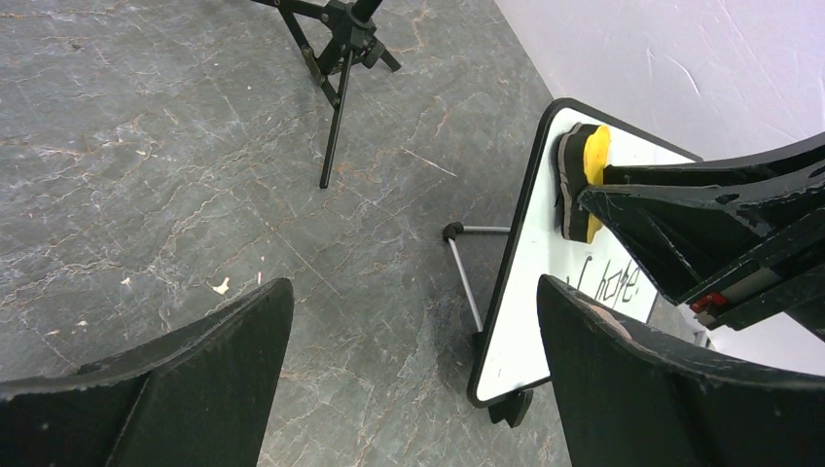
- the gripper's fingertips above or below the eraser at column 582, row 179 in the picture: below
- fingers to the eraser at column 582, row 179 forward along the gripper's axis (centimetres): 10.0
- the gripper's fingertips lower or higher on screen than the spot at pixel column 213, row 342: higher
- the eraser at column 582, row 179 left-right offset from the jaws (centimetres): right by 9.8
